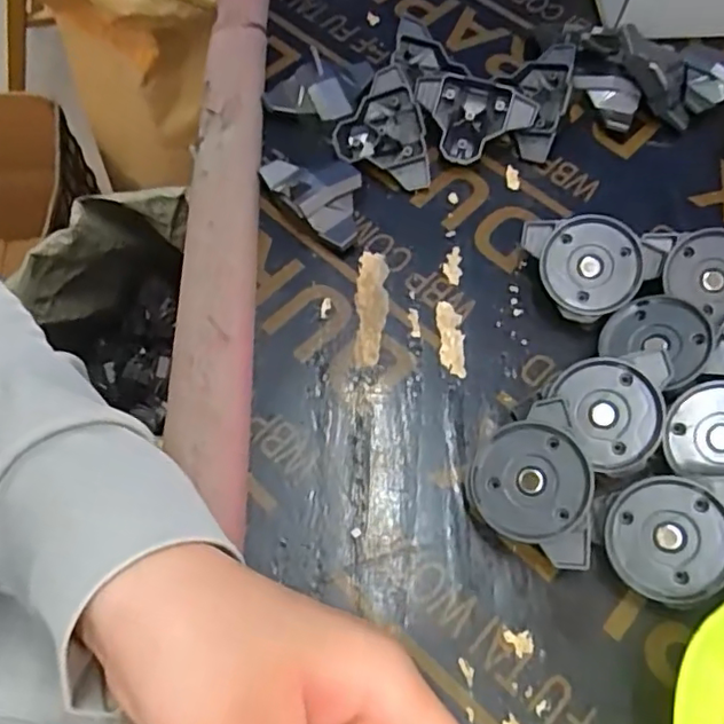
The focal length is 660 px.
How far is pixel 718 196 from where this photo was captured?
32.4 centimetres

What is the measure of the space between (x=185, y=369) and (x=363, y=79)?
0.604 feet

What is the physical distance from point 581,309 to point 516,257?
0.134 ft

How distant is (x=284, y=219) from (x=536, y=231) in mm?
117

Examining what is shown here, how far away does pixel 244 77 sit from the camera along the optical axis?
1.139 ft

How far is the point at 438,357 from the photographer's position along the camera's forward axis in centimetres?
28.4

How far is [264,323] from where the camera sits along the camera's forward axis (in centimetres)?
29.0

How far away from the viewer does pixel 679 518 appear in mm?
230

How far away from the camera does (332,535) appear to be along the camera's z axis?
249 mm

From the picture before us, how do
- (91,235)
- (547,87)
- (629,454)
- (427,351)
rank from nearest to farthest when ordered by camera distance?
(629,454) < (427,351) < (547,87) < (91,235)

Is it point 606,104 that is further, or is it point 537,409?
point 606,104

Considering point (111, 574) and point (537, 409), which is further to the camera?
point (537, 409)

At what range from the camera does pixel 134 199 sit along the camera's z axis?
627 millimetres

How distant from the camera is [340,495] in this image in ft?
0.838

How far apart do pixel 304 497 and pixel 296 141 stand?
0.183 m

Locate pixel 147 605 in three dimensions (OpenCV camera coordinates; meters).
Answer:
(-0.056, 0.064, 0.175)

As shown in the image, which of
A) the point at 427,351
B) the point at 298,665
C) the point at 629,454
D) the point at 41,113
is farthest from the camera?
the point at 41,113

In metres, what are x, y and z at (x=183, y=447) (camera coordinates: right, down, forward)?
(-0.068, 0.032, 0.254)

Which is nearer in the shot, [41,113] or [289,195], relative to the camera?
[289,195]

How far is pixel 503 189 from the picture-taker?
1.078ft

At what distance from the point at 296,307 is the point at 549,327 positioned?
0.112m

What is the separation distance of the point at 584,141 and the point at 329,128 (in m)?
0.134

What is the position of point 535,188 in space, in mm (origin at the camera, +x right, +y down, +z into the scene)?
(87, -87, 329)
